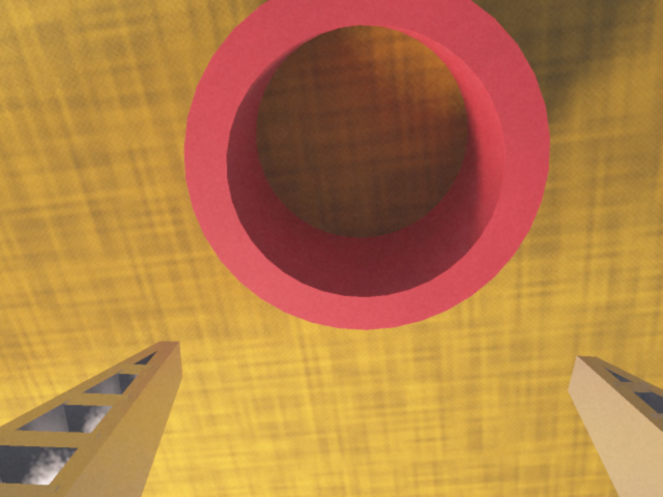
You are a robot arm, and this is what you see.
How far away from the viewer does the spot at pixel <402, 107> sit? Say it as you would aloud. Seven inches.
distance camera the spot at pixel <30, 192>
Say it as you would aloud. Eight inches.
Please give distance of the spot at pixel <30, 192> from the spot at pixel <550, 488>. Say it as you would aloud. Ten inches.
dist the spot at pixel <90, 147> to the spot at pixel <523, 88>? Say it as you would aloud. Six inches.
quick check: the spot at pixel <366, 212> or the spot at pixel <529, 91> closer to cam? The spot at pixel <529, 91>.
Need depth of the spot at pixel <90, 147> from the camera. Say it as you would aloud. Seven inches.
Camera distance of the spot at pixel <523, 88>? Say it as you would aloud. Five inches.
